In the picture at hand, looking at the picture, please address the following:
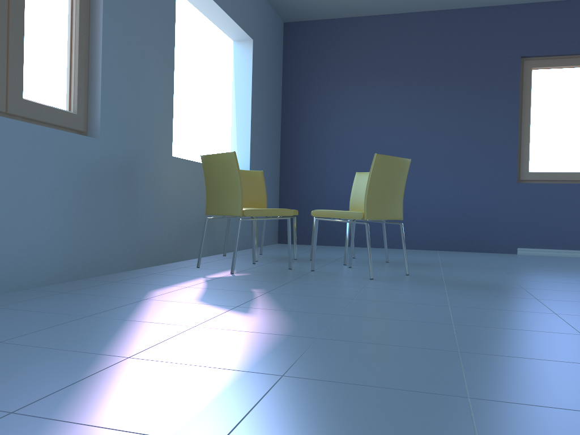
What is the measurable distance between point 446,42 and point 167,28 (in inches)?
125

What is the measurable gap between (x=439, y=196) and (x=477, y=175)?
418 mm

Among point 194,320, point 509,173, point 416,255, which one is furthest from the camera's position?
point 509,173

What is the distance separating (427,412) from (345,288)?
1.50 meters

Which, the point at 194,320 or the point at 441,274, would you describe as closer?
the point at 194,320

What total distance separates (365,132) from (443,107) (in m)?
0.83

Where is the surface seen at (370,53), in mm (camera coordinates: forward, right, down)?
(5411, 869, -1766)

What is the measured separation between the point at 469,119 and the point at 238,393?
477 centimetres

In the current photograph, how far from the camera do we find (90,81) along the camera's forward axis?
2612 mm

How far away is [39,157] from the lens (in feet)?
7.23

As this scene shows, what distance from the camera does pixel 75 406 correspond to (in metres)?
0.91

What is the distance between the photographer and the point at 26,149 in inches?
84.0

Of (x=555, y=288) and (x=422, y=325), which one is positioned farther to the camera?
(x=555, y=288)

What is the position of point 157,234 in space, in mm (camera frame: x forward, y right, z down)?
(3177, -836, 109)

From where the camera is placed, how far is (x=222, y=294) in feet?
7.12

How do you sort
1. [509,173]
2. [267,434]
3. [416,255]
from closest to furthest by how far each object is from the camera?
1. [267,434]
2. [416,255]
3. [509,173]

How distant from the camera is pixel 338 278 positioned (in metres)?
2.78

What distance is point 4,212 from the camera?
203 cm

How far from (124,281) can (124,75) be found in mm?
1149

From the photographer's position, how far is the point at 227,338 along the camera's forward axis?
4.65 ft

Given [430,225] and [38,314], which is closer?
[38,314]

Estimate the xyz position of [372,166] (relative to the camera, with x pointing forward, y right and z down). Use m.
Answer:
(2.80, 0.46, -0.28)

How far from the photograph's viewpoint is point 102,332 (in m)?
1.45
